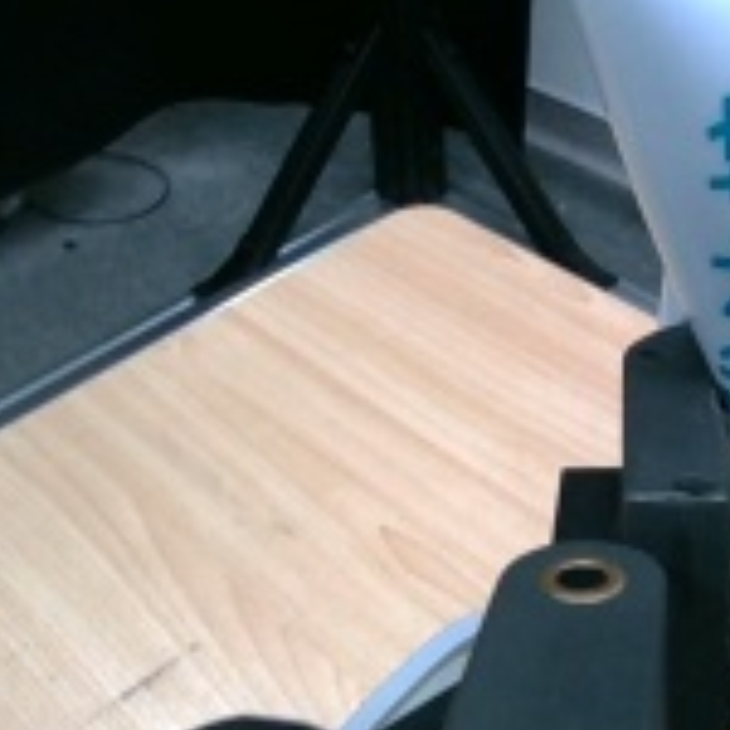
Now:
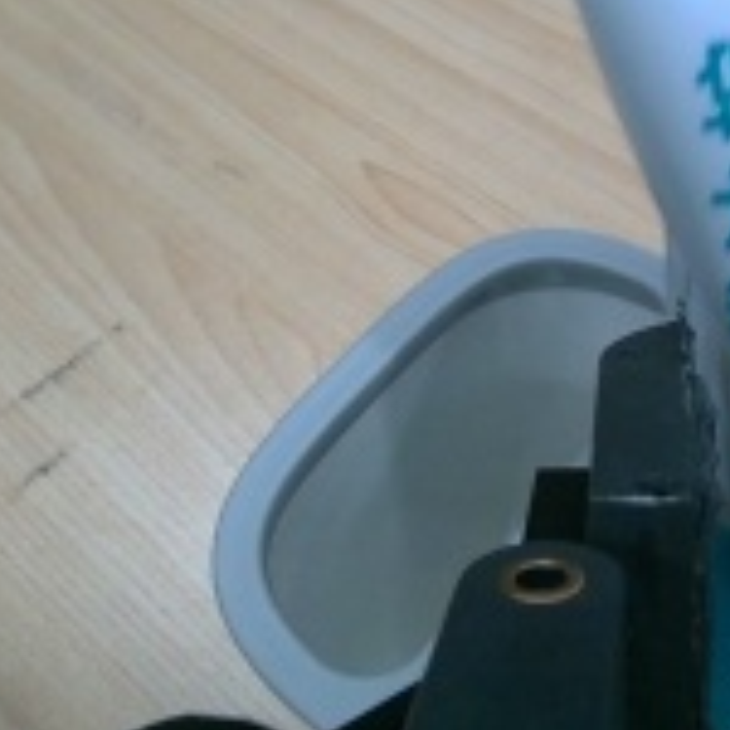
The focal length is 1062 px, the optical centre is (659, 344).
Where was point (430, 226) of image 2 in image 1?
[427, 576]
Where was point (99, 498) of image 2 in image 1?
out of view
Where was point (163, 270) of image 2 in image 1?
[229, 603]
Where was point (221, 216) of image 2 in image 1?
[274, 564]
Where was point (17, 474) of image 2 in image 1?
out of view
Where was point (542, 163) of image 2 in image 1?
[511, 529]
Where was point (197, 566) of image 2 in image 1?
out of view
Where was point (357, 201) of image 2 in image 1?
[374, 555]
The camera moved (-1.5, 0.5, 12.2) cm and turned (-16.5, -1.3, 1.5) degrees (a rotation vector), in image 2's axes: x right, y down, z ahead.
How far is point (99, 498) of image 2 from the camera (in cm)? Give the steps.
In image 1: out of view, so can't triangulate
Estimated depth ≈ 24.8 cm
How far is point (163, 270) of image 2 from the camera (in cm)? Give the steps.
In image 1: (229, 603)
Lens distortion: small
Without the rotation = (229, 603) rotated by (16.5, 1.3, -1.5) degrees = (271, 302)
Disparity in x = 271 - 163 = 108 px
Pixels from centre = 271 - 659 = -388 px
Depth = (focal length * move right - pixels from centre * move ahead) / disparity = (1062 * (-1.5) - (-388) * 12.2) / 108 = (-1593 - (-4733.6)) / 108 = 3140.6 / 108 = 29.1 cm
